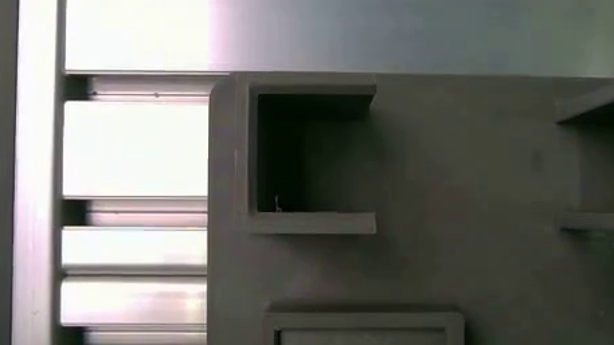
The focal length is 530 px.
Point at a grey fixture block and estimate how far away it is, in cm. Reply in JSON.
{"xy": [297, 334], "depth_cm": 15.2}
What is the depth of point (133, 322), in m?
0.168
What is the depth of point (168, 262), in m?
0.168
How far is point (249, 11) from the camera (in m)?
0.170
